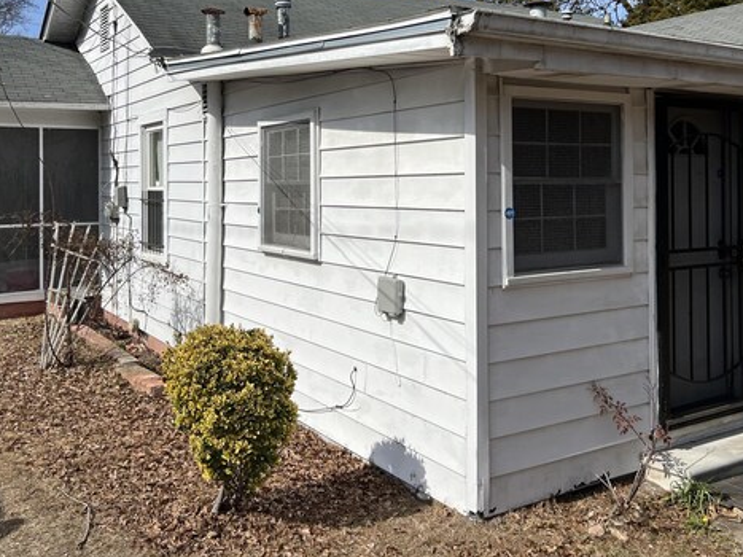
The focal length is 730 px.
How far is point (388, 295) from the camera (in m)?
4.44
